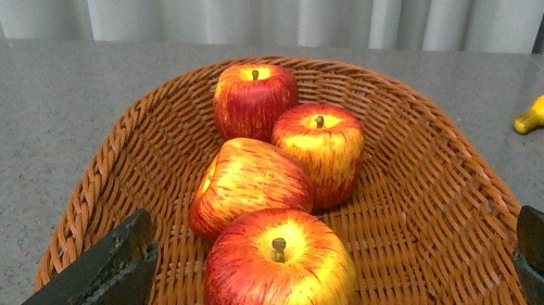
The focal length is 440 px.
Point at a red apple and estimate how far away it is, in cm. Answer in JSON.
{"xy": [321, 135], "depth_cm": 28.5}
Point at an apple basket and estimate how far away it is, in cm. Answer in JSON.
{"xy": [425, 225], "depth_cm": 28.3}
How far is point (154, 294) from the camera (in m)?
0.243
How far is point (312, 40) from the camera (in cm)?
65.2
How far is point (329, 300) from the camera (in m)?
0.179
